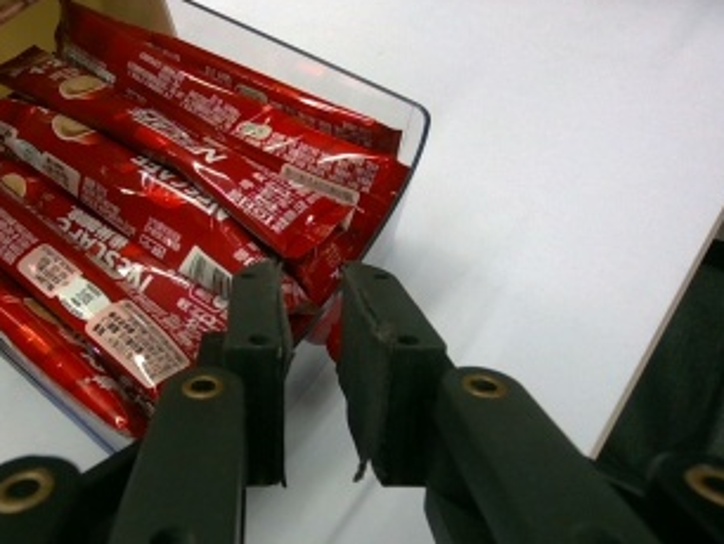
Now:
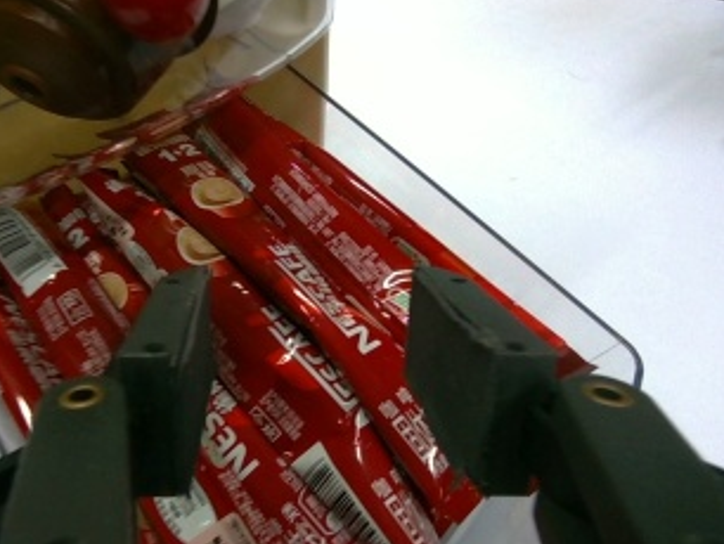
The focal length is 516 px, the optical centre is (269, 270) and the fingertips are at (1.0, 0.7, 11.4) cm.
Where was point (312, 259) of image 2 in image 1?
[170, 117]
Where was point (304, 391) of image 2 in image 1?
[173, 209]
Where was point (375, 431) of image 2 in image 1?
[232, 220]
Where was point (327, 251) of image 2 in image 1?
[182, 109]
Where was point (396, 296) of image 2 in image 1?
[243, 127]
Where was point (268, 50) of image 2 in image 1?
out of view
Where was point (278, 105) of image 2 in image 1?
[130, 13]
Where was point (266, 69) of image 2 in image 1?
out of view
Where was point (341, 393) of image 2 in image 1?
[204, 202]
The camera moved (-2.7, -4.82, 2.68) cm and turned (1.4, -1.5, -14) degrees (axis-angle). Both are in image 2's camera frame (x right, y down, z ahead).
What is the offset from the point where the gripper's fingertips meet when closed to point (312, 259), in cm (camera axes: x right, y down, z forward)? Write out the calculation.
Match in image 1: (170, 117)
Lens distortion: small
With the camera's turn undone = (170, 117) rotated by (-1.4, 1.5, 14) degrees = (222, 114)
Parallax in y = 114 − 259 = -145 px
Pixels from centre = 114 − 270 = -156 px
Depth = (focal length × move down − pixels from centre × move ahead) ÷ parallax = (516 × (-4.82) − (-156) × 2.68) ÷ (-145) = (-2487.12 − (-418.08)) ÷ (-145) = -2069.04 ÷ (-145) = 14.3 cm
Right of the camera = (x − centre x) × depth ÷ focal length = (312 − 269) × 14.3 ÷ 516 = 1.2 cm
Down from the camera = (y − centre y) × depth ÷ focal length = (259 − 270) × 14.3 ÷ 516 = -0.3 cm
Offset = (right, down, depth) − fingertips = (1.2, -0.3, 14.3) − (1.0, 0.7, 11.4) = (0.2, -1.0, 2.9) cm
Between the fingers? no
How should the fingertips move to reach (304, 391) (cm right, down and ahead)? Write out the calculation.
Match in image 1: (173, 209)
Lens distortion: small
With the camera's turn undone = (173, 209) rotated by (-1.4, 1.5, 14) degrees = (203, 202)
Parallax in y = 202 − 391 = -189 px
Pixels from centre = 202 − 270 = -68 px
Depth = (focal length × move down − pixels from centre × move ahead) ÷ parallax = (516 × (-4.82) − (-68) × 2.68) ÷ (-189) = (-2487.12 − (-182.24)) ÷ (-189) = -2304.88 ÷ (-189) = 12.2 cm
Right of the camera = (x − centre x) × depth ÷ focal length = (304 − 269) × 12.2 ÷ 516 = 0.8 cm
Down from the camera = (y − centre y) × depth ÷ focal length = (391 − 270) × 12.2 ÷ 516 = 2.9 cm
Offset = (right, down, depth) − fingertips = (0.8, 2.9, 12.2) − (1.0, 0.7, 11.4) = (-0.2, 2.2, 0.8) cm
Between the fingers? no
